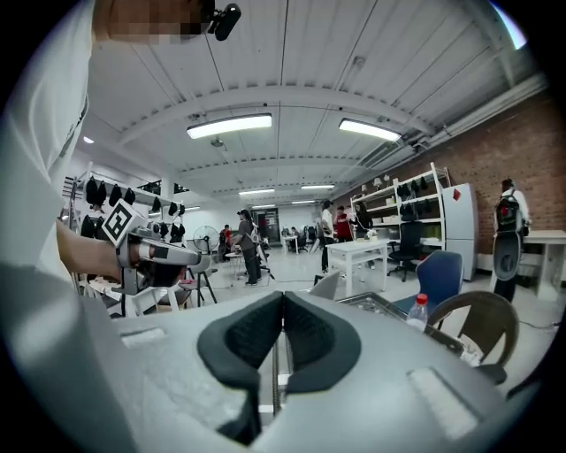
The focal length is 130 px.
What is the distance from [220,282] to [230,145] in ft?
9.851

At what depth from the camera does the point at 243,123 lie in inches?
56.31

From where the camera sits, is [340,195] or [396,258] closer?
[396,258]

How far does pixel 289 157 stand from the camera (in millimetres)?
3129

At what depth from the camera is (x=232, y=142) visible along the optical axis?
7.468ft

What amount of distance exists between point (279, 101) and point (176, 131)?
5.695 feet

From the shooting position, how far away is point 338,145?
2.654m

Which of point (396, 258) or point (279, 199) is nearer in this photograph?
point (396, 258)

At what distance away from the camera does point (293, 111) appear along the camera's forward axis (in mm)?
1694

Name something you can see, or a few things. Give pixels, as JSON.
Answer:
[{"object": "ribbed white ceiling", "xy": [284, 71]}]

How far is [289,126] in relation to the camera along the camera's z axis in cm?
204.2

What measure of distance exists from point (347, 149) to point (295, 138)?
4.519ft

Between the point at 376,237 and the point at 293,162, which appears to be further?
the point at 293,162

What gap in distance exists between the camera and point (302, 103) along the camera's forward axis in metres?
1.525

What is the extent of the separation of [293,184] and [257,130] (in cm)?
277.9

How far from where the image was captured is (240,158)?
2.917 m

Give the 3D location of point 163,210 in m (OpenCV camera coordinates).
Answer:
(-2.645, -0.324, 2.279)

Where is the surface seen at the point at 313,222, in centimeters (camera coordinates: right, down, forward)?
(104.3, -9.1, 475.7)
